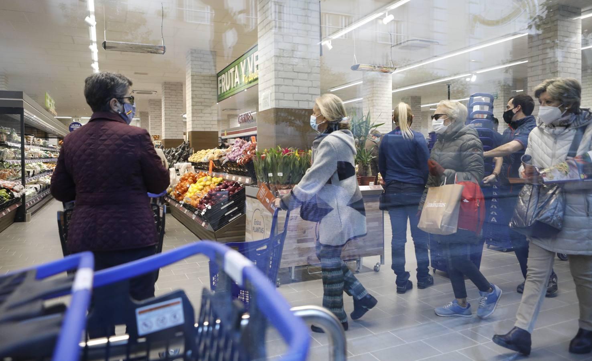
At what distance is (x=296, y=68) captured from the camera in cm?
537

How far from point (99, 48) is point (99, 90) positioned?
598 centimetres

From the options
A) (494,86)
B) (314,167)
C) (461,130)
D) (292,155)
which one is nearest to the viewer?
(314,167)

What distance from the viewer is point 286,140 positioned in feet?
16.8

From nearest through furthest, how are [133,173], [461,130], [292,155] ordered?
[133,173]
[461,130]
[292,155]

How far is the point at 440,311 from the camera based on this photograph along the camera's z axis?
317cm

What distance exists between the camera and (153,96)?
8.46m

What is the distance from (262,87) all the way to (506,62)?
9.80ft

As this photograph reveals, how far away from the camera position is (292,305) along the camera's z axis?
335 centimetres

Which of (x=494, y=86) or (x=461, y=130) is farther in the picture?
(x=494, y=86)

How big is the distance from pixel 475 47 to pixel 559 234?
13.9ft

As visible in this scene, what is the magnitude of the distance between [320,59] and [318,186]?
3.36 m

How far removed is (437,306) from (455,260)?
529 millimetres

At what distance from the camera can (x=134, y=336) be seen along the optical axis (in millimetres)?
823

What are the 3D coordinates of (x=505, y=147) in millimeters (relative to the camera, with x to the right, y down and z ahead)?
(1905, -298, 3969)

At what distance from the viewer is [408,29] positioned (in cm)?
710

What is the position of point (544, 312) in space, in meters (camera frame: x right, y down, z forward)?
(1.83, 0.97, 3.21)

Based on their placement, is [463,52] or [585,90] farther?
[463,52]

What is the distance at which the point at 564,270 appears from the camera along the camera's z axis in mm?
4207

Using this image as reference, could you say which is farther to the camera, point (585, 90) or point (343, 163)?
point (585, 90)

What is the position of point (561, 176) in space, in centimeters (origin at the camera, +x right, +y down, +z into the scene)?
(155, -2, 254)

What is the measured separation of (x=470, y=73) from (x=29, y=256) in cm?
557

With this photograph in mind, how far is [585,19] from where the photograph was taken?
421 centimetres
